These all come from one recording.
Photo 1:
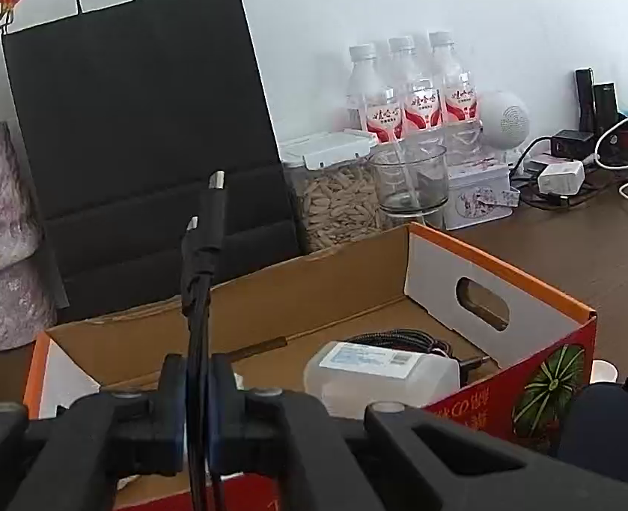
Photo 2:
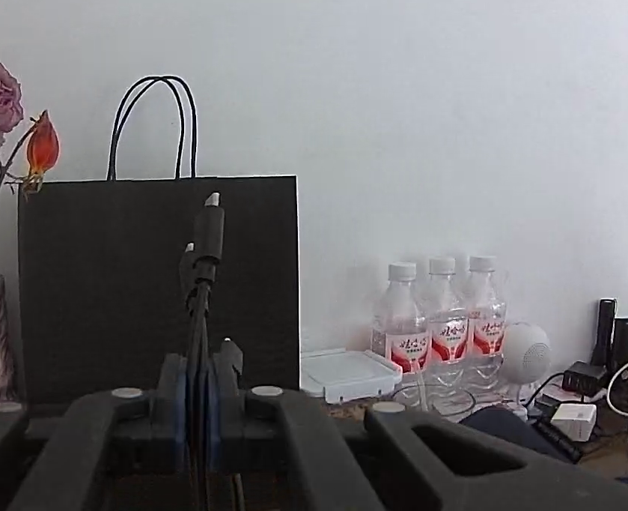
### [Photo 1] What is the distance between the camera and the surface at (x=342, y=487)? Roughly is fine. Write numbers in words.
seven centimetres

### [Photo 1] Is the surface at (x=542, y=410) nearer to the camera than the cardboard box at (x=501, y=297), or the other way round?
the surface at (x=542, y=410)

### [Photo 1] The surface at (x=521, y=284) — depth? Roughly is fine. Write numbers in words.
thirty-six centimetres

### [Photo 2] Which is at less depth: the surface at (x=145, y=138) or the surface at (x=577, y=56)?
the surface at (x=145, y=138)

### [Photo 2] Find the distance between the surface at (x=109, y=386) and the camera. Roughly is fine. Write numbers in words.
forty-seven centimetres

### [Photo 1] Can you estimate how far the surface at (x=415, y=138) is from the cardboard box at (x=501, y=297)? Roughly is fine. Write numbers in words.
thirty-five centimetres

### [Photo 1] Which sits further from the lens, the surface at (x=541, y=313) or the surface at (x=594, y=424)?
the surface at (x=541, y=313)

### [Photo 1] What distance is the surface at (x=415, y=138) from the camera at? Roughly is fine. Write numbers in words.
seventy centimetres

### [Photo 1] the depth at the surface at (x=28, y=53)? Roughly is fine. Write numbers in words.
forty-eight centimetres

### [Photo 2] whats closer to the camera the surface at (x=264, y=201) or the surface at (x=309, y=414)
the surface at (x=309, y=414)

